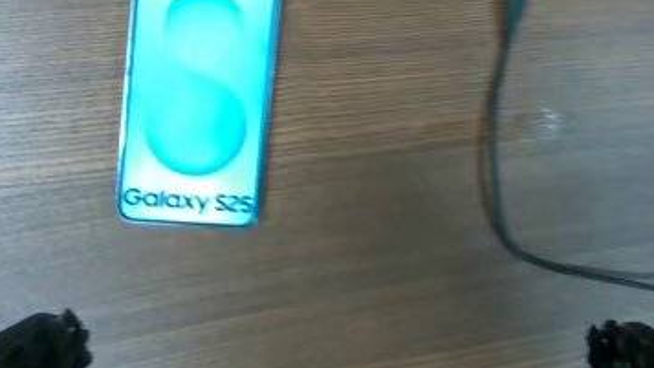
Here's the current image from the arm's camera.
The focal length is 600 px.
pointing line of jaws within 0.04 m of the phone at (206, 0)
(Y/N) N
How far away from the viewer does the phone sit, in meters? Around 0.29 m
